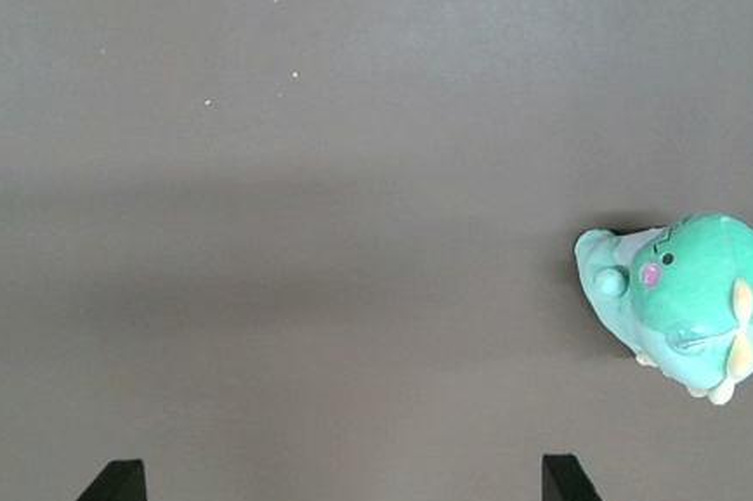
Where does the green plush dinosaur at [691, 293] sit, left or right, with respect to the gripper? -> right
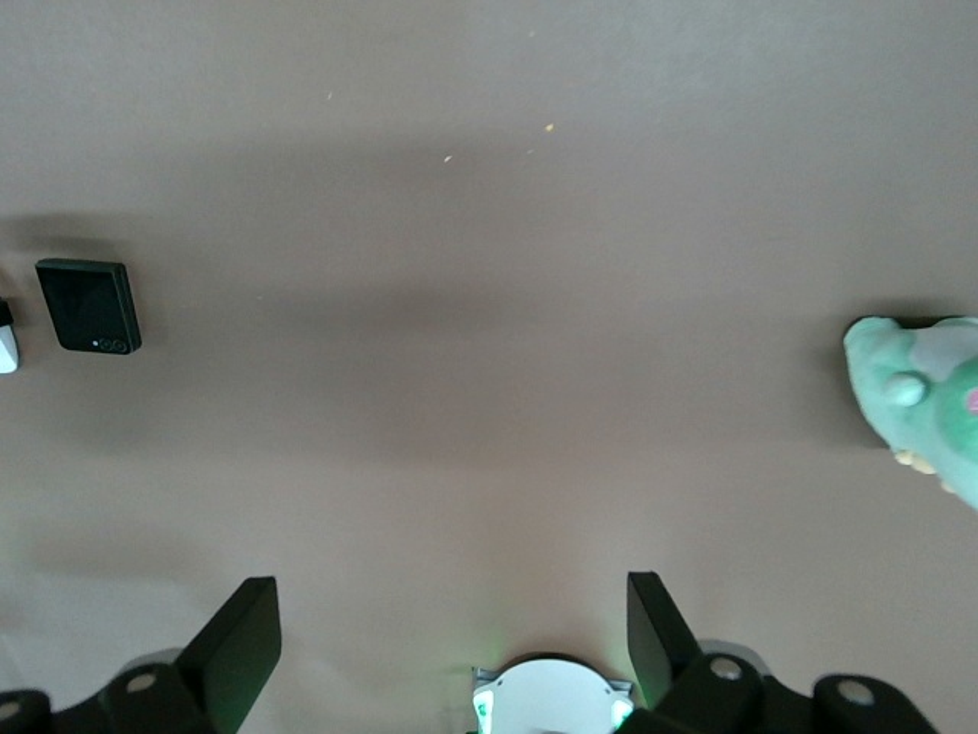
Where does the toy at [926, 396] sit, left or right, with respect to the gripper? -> right
